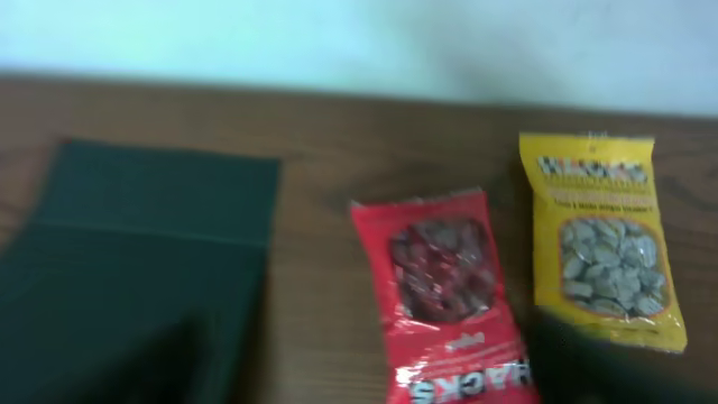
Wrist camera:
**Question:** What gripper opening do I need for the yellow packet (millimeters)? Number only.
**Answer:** 100

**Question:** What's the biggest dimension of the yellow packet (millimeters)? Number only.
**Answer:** 166

